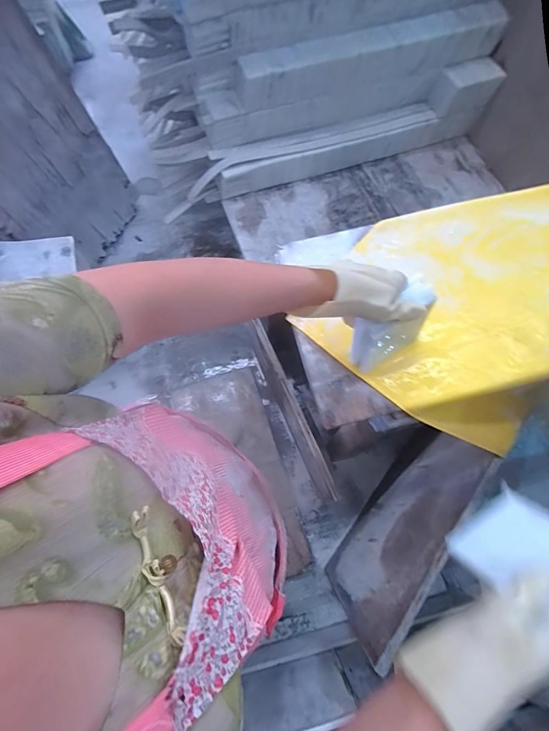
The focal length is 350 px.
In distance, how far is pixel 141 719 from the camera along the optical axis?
0.505 ft

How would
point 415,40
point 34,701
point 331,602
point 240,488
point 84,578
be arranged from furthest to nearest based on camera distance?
point 415,40
point 331,602
point 240,488
point 84,578
point 34,701

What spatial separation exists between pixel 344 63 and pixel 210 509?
139.5cm

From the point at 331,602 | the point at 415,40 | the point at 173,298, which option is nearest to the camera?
the point at 173,298

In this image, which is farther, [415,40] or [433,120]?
[433,120]

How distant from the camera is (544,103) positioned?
1.212 meters

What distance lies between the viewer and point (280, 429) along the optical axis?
4.141ft

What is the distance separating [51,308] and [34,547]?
13.0 cm

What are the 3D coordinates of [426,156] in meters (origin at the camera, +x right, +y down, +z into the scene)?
(0.596, -0.823, 1.378)

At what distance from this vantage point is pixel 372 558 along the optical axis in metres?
0.830

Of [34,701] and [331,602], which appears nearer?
[34,701]

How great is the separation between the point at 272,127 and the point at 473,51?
2.416 feet

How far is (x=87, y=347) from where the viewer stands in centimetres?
22.3

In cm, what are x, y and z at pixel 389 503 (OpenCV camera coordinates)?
(31.8, 38.0, 96.6)

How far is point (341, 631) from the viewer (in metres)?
0.869

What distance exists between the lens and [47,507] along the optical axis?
0.162 metres

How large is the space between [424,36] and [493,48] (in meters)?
0.297

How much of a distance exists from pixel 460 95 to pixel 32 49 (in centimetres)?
137.1

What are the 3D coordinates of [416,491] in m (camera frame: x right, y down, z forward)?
(0.342, 0.303, 0.843)

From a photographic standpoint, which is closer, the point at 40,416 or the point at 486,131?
the point at 40,416

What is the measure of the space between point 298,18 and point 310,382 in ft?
3.961

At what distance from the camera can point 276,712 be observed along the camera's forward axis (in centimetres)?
61.3

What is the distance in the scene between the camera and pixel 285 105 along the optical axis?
3.804ft
